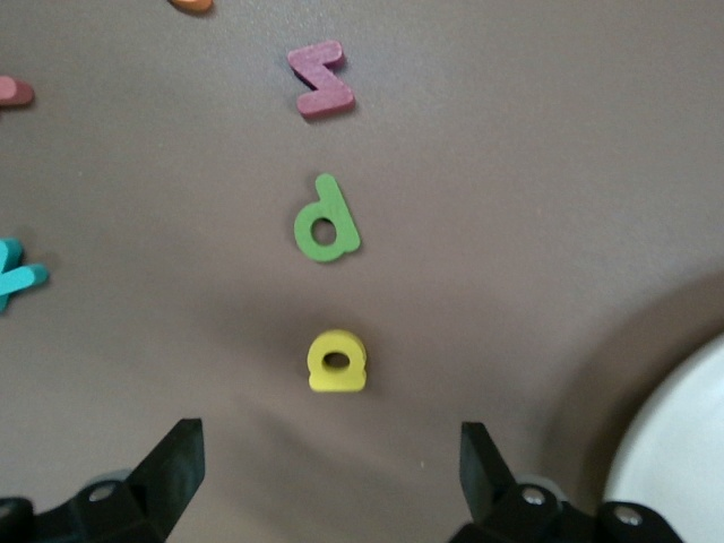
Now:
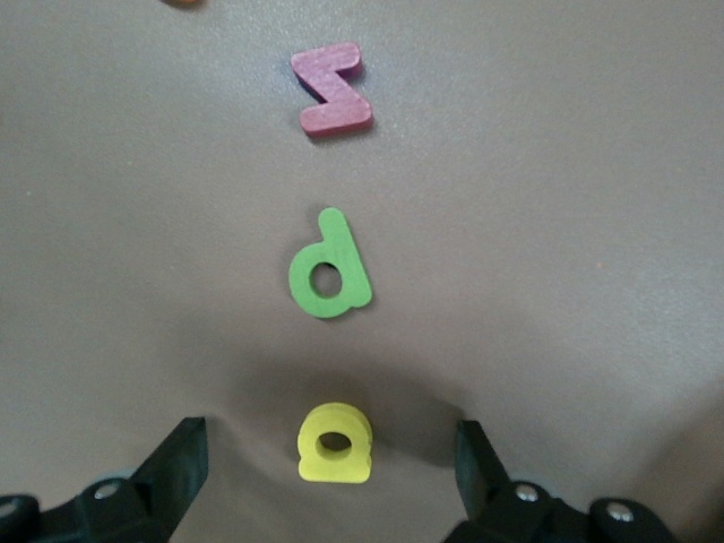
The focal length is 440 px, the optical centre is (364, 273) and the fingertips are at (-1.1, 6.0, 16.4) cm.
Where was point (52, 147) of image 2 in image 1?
[96, 135]
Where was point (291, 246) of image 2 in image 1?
[294, 206]
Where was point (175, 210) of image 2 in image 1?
[199, 182]
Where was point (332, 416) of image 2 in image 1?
[333, 340]
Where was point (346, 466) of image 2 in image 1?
[346, 378]
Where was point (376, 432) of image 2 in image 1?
[369, 349]
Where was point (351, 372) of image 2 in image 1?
[347, 303]
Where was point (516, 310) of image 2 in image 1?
[476, 250]
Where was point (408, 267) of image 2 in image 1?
[388, 219]
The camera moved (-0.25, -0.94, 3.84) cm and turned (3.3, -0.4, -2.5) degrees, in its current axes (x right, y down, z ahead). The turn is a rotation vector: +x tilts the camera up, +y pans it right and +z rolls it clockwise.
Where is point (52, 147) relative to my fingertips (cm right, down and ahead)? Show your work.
Match in image 1: (96, 135)
Lens distortion: small
Without the rotation = (96, 135) rotated by (-3.3, 0.4, 2.5) degrees = (110, 152)
Shift in x = 110 - 52 = 58 px
Pixels from centre = 110 - 364 = -254 px
Depth = (focal length · move right - pixels from centre · move ahead) / shift = (440 · (-0.25) - (-254) · 3.84) / 58 = (-110 - (-975.36)) / 58 = 865.36 / 58 = 14.9 cm
Right of the camera = (x - centre x) · depth / focal length = (52 - 364) · 14.9 / 440 = -10.6 cm
Down from the camera = (y - centre y) · depth / focal length = (147 - 273) · 14.9 / 440 = -4.3 cm
Offset = (right, down, depth) - fingertips = (-10.6, -4.3, 14.9) - (-1.1, 6.0, 16.4) = (-9.5, -10.3, -1.5) cm
Is that point where the fingertips would close? no
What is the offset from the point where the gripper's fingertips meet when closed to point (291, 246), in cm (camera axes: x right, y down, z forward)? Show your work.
Match in image 1: (294, 206)
Lens distortion: small
Without the rotation = (294, 206) rotated by (-3.3, 0.4, 2.5) degrees = (300, 229)
Shift in y = 229 - 246 = -17 px
Pixels from centre = 229 - 273 = -44 px
Depth = (focal length · move down - pixels from centre · move ahead) / shift = (440 · (-0.94) - (-44) · 3.84) / (-17) = (-413.6 - (-168.96)) / (-17) = -244.64 / (-17) = 14.4 cm
Right of the camera = (x - centre x) · depth / focal length = (291 - 364) · 14.4 / 440 = -2.4 cm
Down from the camera = (y - centre y) · depth / focal length = (246 - 273) · 14.4 / 440 = -0.9 cm
Offset = (right, down, depth) - fingertips = (-2.4, -0.9, 14.4) - (-1.1, 6.0, 16.4) = (-1.3, -6.9, -2.0) cm
Is that point where the fingertips would close? no
